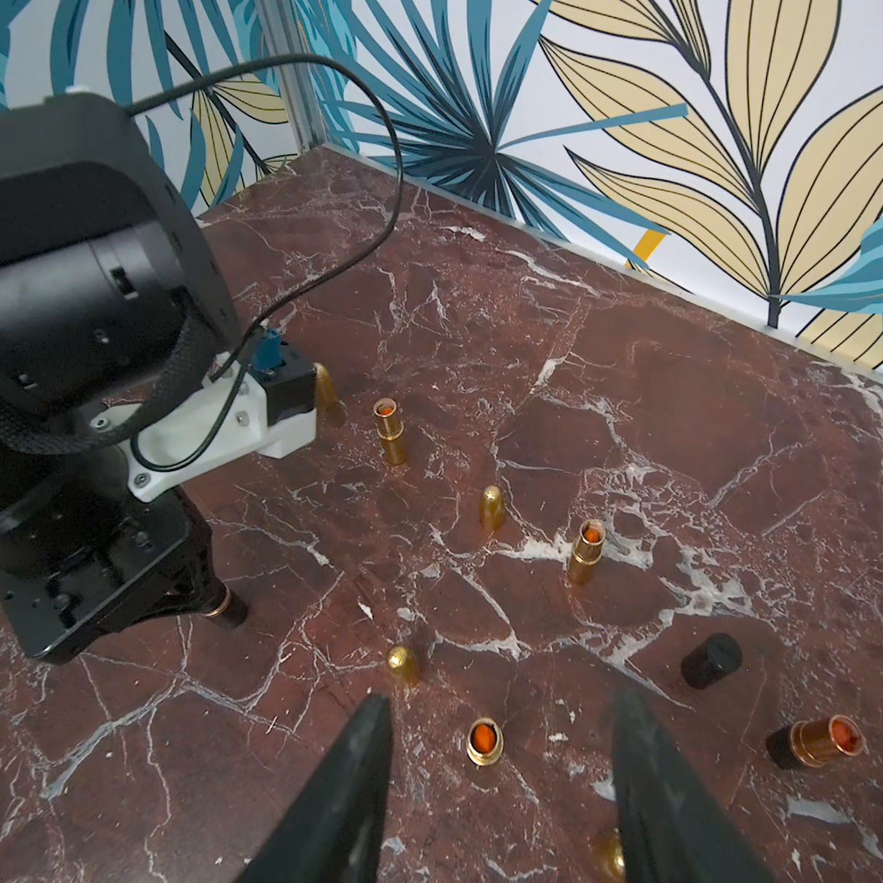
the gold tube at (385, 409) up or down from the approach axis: down
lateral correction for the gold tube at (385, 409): left
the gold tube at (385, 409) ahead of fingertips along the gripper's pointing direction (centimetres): 27.2
